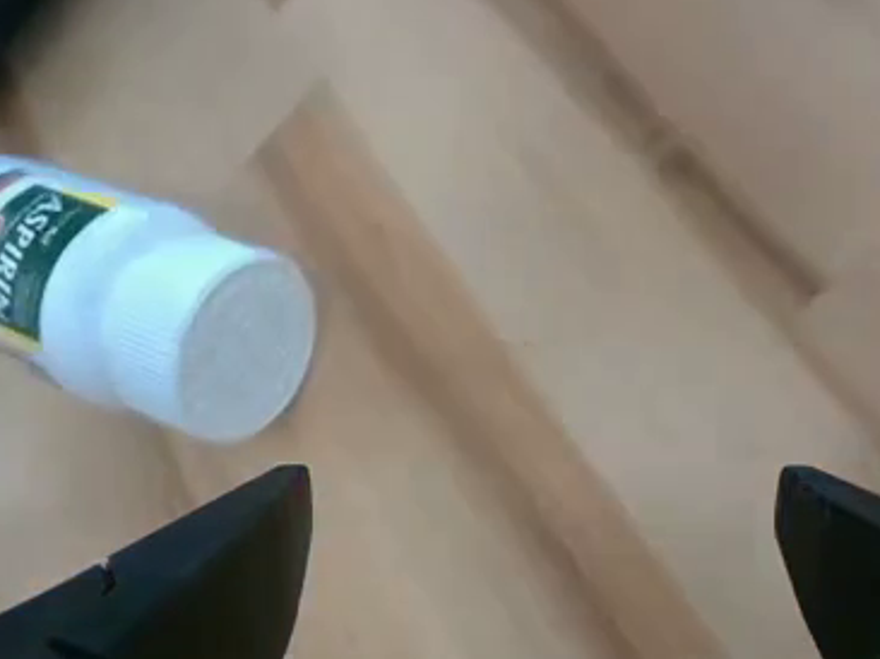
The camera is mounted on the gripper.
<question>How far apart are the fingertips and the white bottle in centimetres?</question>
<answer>The gap is 10.1 cm.</answer>
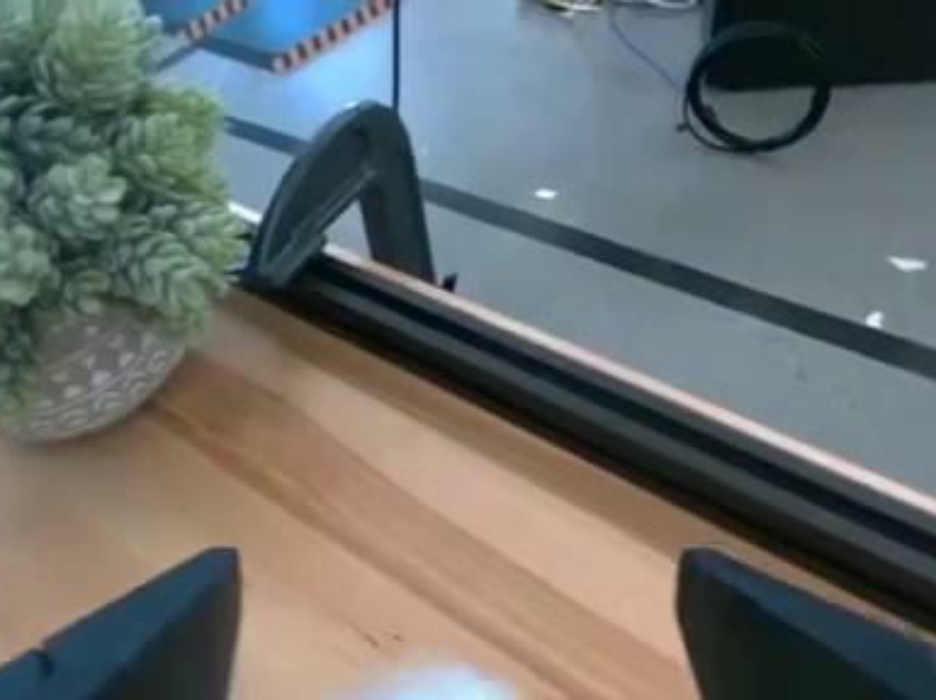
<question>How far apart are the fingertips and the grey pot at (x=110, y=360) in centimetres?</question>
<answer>The gap is 18.8 cm.</answer>
